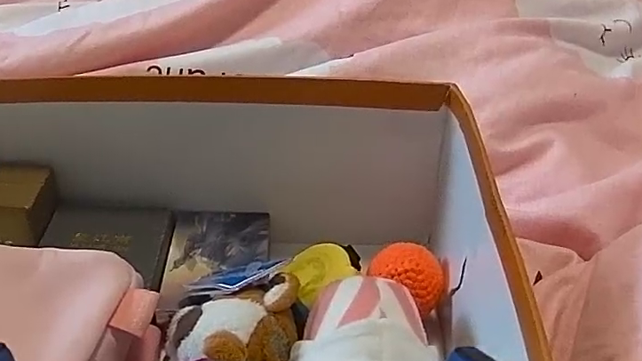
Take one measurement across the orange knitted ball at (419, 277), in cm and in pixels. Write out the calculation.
Physical size ~ 4.1 cm
Opposite edges: (382, 249), (443, 296)
Size in pixels = sqrt((443 - 382)**2 + (296 - 249)**2) = 77 px
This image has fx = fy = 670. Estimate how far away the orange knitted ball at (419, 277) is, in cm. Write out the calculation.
Distance from the camera = focal length * physical size / size in pixels = 670 * 4.1 / 77 = 35.7 cm
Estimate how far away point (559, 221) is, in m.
0.388
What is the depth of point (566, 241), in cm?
38.5
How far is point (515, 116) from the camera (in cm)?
45.9
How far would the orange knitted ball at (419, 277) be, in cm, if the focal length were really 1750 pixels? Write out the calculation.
Distance from the camera = focal length * physical size / size in pixels = 1750 * 4.1 / 77 = 93.2 cm
